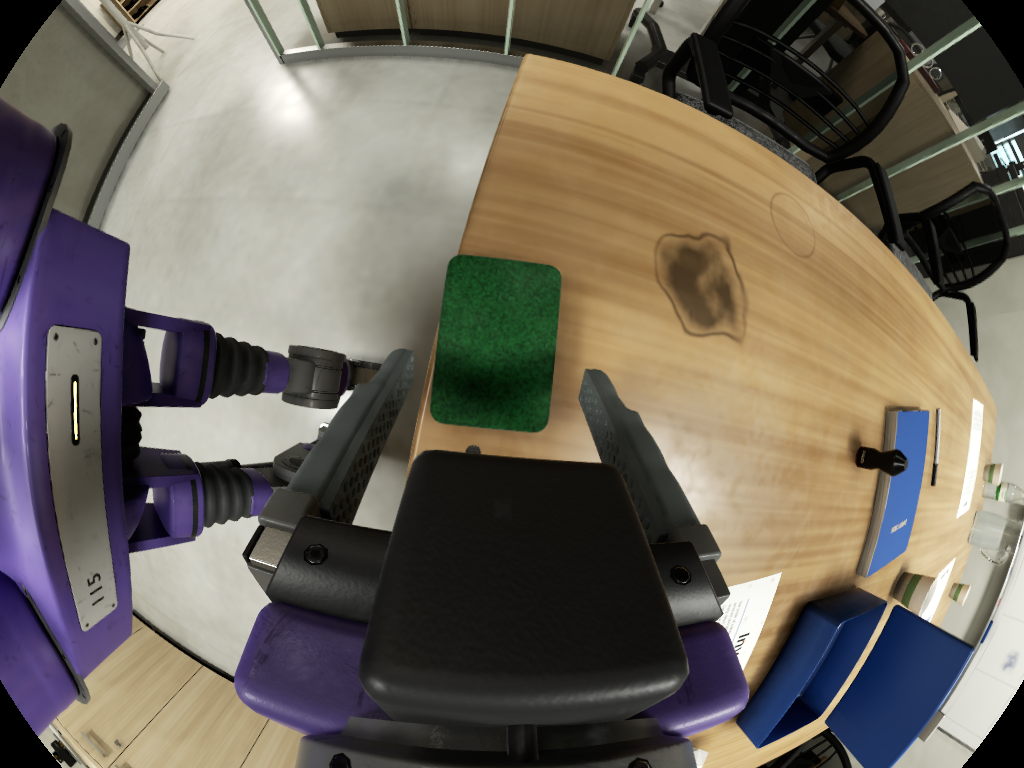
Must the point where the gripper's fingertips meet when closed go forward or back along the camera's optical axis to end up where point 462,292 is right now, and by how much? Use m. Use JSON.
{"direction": "forward", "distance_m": 0.020}

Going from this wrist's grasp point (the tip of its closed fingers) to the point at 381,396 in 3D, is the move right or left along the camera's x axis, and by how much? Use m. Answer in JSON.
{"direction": "left", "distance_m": 0.040}

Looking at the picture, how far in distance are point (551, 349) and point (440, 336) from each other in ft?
0.20

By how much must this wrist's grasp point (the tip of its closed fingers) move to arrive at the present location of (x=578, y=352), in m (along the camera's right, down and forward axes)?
(0.049, -0.016, 0.058)

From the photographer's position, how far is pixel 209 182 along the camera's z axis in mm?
858

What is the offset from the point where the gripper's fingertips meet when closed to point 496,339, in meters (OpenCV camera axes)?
(-0.002, -0.019, 0.021)

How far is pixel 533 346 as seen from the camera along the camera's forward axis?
19.2 centimetres

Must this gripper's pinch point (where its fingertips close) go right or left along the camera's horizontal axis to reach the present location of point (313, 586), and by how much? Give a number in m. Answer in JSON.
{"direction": "left", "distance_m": 0.026}

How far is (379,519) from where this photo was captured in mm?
914

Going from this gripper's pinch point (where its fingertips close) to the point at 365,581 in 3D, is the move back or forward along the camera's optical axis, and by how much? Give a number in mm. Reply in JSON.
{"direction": "back", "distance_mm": 120}

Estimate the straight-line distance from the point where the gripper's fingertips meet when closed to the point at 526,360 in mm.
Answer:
28

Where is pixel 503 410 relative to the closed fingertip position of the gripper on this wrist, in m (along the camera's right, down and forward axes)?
(0.002, 0.018, 0.021)

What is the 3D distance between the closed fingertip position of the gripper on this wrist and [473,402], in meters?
0.03

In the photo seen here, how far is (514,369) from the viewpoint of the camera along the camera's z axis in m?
0.19

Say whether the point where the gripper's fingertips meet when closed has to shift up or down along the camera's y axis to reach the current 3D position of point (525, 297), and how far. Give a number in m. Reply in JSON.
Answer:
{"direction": "up", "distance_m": 0.043}

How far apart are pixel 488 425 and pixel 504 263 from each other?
9.0 centimetres

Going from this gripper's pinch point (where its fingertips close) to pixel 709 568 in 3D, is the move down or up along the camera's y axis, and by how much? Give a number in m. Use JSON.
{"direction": "down", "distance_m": 0.049}

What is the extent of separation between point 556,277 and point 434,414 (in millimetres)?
101

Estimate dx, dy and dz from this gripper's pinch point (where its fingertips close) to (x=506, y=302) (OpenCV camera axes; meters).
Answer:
(0.003, -0.040, 0.022)

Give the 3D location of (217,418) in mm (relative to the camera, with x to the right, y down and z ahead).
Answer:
(-946, 111, 868)
